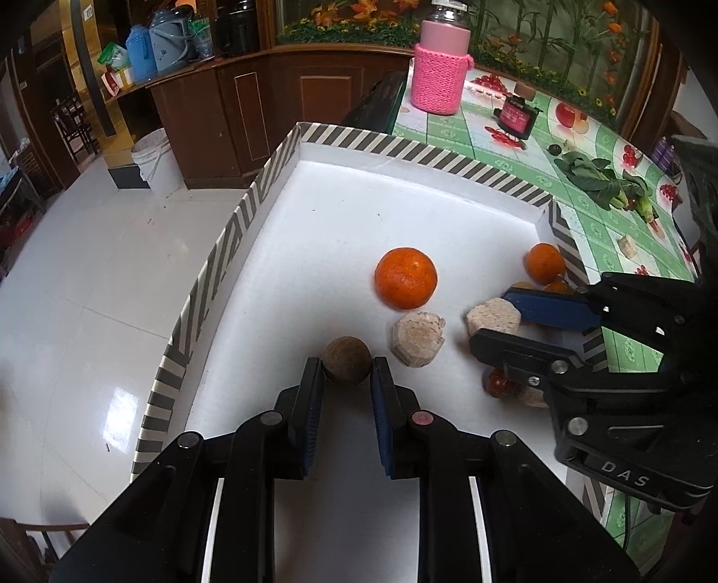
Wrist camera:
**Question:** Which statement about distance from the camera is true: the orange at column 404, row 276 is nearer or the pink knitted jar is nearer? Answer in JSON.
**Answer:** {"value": "the orange is nearer"}

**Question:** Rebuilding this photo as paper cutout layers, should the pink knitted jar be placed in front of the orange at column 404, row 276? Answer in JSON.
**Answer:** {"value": "no"}

